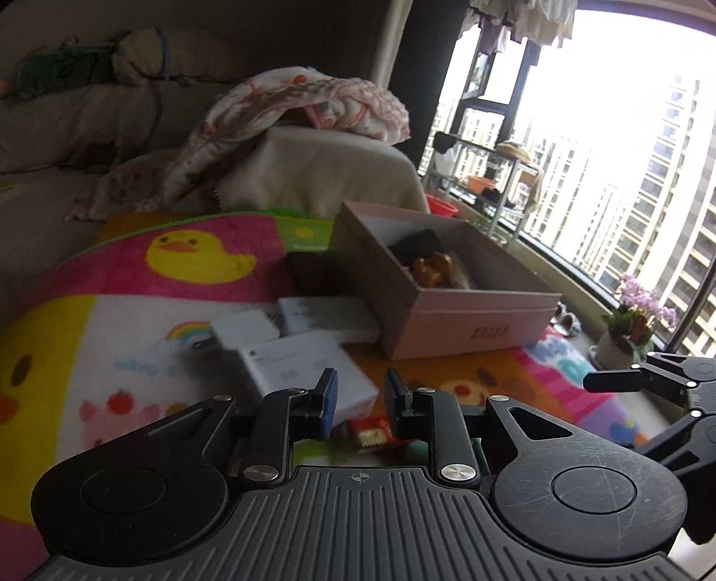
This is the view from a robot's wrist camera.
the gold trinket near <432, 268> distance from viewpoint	38.4 cm.
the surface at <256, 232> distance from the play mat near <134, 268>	17.0 cm.
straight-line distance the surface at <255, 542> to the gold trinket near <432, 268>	36.5 cm.
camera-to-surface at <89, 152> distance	62.5 cm.
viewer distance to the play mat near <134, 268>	26.8 cm.
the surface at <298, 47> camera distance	91.2 cm.
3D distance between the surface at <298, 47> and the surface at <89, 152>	75.7 cm.
